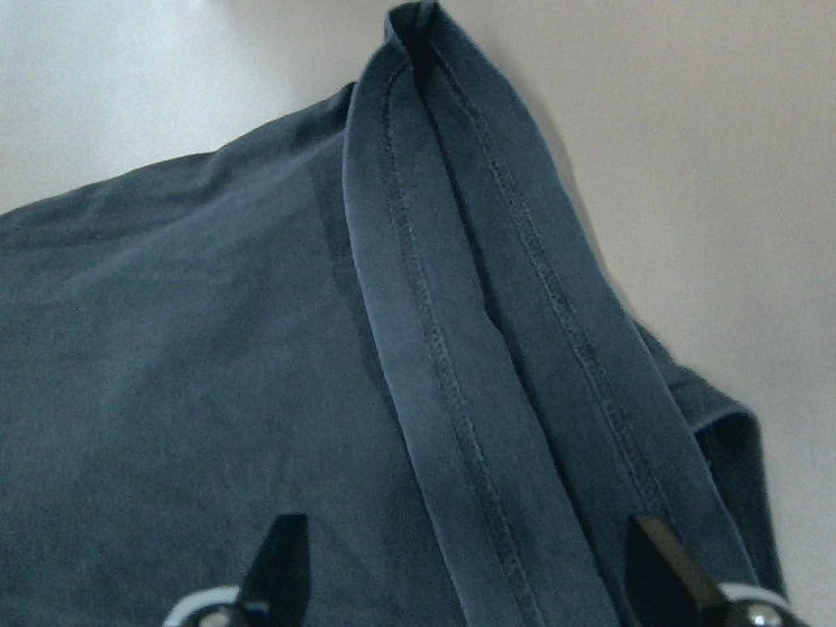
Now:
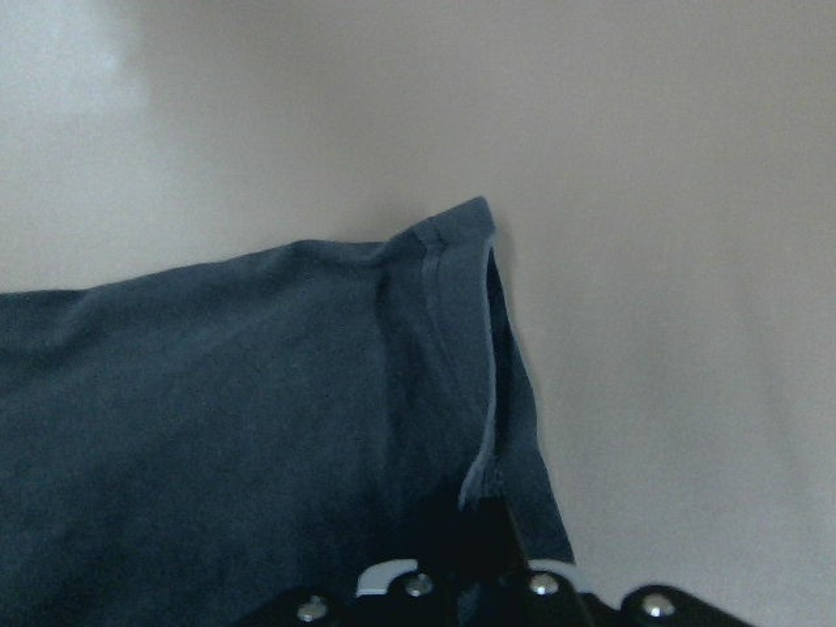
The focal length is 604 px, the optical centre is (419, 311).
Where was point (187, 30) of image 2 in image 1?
out of view
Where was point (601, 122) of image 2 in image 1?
out of view
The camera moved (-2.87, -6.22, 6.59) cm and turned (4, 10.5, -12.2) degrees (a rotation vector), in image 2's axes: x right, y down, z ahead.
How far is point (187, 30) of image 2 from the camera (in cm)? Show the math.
Match in image 1: out of view, so can't triangulate
Estimated depth ≈ 24.3 cm
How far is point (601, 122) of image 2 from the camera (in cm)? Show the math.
Match in image 1: out of view, so can't triangulate
Estimated depth ≈ 24.9 cm
